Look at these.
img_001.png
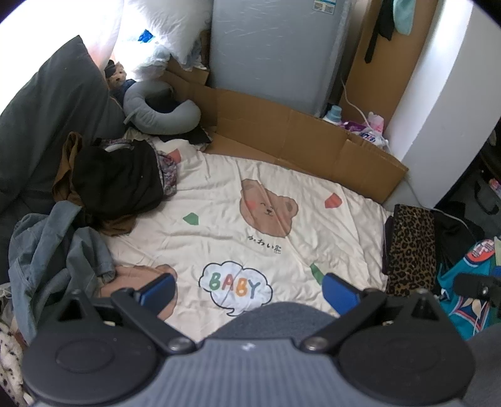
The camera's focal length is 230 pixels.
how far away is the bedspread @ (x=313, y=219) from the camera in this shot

71.7 cm

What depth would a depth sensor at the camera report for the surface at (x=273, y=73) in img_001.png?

67.1 cm

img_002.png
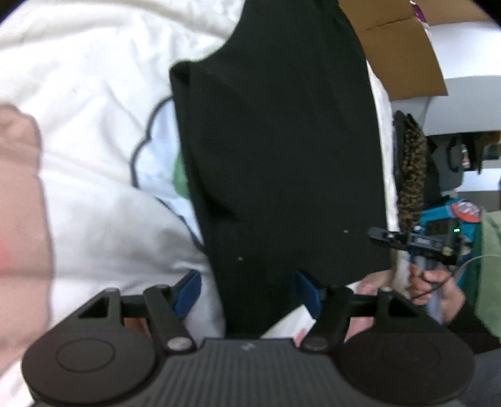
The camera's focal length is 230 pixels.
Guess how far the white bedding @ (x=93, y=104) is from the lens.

10.0 cm

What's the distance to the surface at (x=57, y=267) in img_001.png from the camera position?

40.8 cm

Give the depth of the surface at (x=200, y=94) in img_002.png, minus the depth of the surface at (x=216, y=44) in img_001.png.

-51.3 cm

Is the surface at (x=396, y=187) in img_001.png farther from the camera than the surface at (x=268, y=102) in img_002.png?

Yes

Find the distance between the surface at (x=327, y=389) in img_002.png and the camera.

4.0 cm

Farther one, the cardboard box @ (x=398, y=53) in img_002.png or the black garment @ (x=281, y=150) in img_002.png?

The cardboard box

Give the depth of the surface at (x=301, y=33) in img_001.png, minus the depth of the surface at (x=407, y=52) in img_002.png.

17.5 cm

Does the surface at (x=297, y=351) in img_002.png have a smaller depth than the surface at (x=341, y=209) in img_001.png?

Yes

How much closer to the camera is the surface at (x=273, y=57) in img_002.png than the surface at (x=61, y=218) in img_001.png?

28.4 cm

